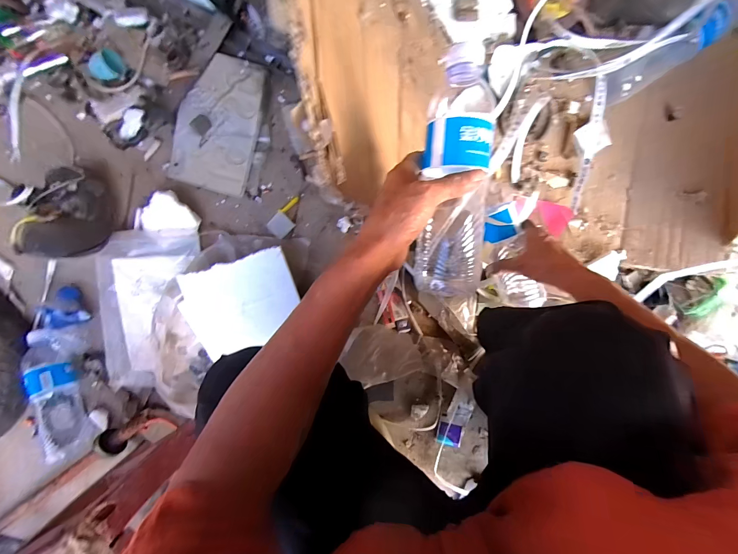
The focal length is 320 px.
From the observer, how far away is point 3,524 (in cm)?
62.7

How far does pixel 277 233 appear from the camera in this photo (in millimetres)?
569

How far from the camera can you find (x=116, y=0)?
1.721 feet

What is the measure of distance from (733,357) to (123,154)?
114.2 centimetres

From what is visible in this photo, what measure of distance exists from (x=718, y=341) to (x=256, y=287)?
2.502 ft

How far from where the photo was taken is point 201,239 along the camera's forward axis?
56.6 centimetres

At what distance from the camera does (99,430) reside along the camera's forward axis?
614 millimetres

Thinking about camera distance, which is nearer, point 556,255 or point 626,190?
point 556,255

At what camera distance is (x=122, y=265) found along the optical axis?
563mm

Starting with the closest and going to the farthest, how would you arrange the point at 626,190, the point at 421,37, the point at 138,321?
the point at 421,37 < the point at 626,190 < the point at 138,321

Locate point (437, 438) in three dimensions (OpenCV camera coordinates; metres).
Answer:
(0.127, 0.300, 0.592)

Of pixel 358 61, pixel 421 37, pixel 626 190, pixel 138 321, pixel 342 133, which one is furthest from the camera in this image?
pixel 138 321

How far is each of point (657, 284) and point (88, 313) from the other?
0.98m

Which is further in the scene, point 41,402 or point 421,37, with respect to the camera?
point 41,402

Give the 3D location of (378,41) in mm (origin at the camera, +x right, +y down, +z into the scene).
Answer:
(12, -293, 396)

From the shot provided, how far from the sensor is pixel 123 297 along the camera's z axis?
0.57 metres

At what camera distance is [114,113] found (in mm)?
537

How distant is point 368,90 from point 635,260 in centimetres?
49.8

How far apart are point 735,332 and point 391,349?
0.61m

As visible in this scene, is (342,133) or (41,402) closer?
(342,133)

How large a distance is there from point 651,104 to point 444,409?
0.61 metres

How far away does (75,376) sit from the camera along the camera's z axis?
582 millimetres

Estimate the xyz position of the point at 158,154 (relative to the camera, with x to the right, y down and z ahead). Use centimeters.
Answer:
(-37.7, -21.9, 57.2)
